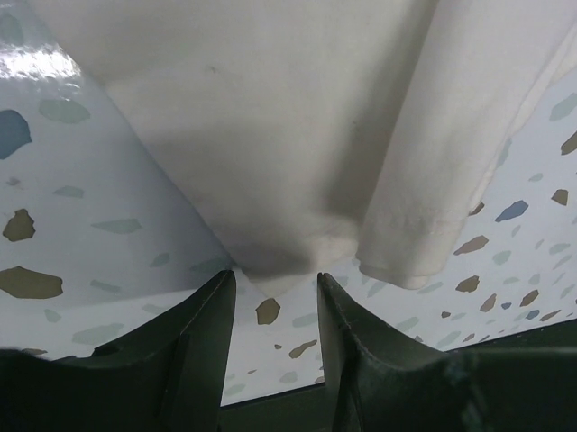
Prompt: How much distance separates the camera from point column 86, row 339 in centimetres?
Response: 14.9 cm

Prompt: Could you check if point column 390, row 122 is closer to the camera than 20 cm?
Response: yep

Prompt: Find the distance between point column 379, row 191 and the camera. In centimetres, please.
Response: 11.8 cm

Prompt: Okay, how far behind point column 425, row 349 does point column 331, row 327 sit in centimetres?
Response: 2.6 cm

